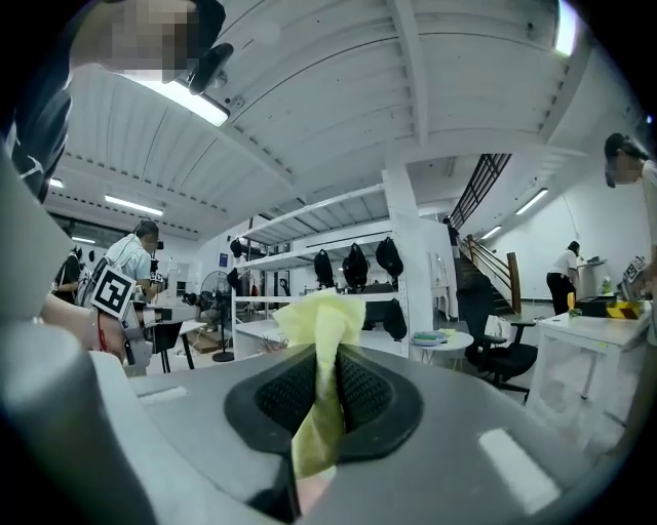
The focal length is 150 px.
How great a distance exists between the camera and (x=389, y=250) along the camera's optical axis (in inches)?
37.55

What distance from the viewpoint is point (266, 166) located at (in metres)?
1.78

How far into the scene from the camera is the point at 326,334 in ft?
0.32

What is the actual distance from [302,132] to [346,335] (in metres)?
2.22

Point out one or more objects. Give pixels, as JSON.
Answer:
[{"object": "yellow cloth", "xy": [319, 319]}]

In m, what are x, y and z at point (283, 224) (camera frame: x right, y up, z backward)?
(-0.498, 0.482, -1.723)

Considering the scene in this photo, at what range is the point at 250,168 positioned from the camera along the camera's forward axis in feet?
6.52

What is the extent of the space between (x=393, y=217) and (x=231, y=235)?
564.1cm

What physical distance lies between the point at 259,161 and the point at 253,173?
1.740 ft

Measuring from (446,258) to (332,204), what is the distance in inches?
118.64

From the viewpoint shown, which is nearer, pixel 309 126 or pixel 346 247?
pixel 346 247

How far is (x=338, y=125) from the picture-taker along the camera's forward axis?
4.785 ft

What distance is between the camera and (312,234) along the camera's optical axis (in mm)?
2090

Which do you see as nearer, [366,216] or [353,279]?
[353,279]

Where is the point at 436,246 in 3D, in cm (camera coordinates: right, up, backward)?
(251.9, 43.9, -311.4)

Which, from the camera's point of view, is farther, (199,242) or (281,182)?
(199,242)

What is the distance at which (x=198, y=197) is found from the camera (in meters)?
2.37

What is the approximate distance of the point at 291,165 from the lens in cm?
206.1
